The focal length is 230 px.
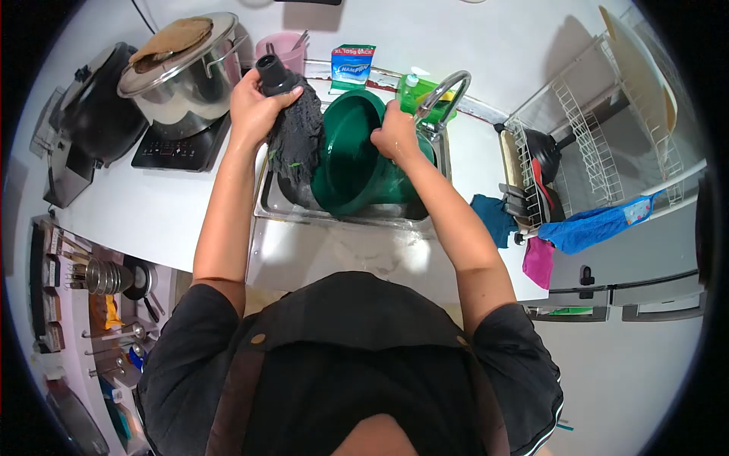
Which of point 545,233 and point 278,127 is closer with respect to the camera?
point 278,127

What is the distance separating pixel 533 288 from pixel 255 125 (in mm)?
760

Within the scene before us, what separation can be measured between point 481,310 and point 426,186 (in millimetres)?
191

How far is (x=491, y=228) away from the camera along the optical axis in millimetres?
531

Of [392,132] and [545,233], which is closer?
[392,132]

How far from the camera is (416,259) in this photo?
19.57 inches

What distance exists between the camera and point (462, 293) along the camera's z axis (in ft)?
1.02

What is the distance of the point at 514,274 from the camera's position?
52.5cm

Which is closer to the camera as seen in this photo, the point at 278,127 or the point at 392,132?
the point at 278,127

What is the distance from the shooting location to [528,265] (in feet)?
1.74

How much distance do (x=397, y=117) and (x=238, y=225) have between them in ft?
0.94

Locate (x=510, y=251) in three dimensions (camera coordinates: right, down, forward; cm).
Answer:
(41.9, 5.9, 53.6)

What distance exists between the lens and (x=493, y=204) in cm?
54.1

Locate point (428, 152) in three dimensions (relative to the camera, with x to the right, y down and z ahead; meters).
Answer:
(0.176, -0.192, 0.535)

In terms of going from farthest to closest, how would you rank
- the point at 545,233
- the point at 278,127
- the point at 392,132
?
the point at 545,233
the point at 392,132
the point at 278,127

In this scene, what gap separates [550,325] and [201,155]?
5.543 feet

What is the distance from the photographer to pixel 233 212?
0.26 meters

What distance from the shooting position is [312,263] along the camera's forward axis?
463 millimetres

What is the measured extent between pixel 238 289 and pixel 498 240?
0.59m

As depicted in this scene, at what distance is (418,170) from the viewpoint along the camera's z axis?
32.9 cm

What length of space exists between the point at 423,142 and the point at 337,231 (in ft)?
1.02

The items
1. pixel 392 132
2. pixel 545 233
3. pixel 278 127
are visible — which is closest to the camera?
pixel 278 127

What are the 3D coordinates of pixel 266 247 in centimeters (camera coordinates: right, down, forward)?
(-19.0, 3.6, 45.6)
